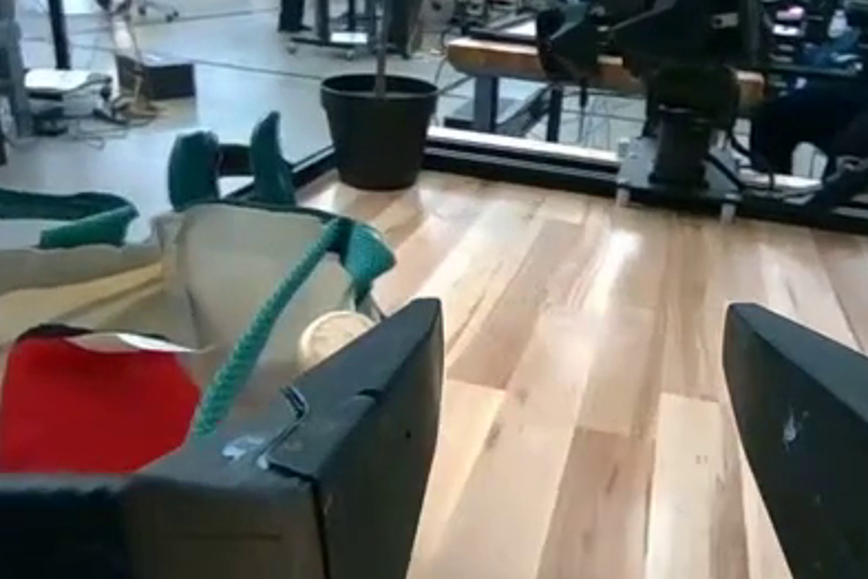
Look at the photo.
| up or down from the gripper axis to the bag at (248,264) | down |
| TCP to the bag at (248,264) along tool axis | 0.151 m |
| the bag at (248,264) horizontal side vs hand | left |
